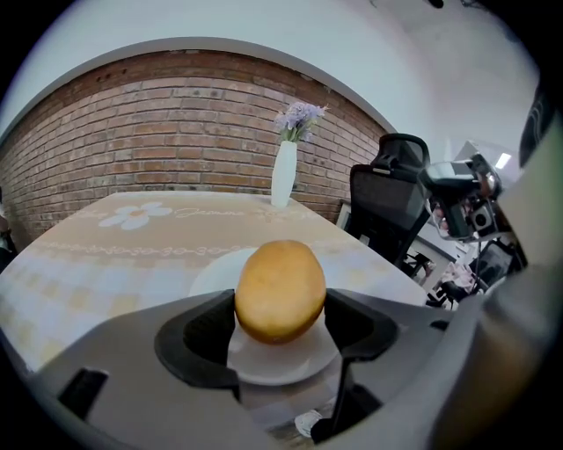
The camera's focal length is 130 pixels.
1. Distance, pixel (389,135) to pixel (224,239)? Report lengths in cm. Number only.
88.1
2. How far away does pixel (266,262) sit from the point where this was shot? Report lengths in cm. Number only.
8.2
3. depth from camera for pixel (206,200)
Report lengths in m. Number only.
0.389
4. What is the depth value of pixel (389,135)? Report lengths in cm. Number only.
50.7
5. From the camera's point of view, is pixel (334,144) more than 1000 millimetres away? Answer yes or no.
no
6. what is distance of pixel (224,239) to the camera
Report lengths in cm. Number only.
21.6
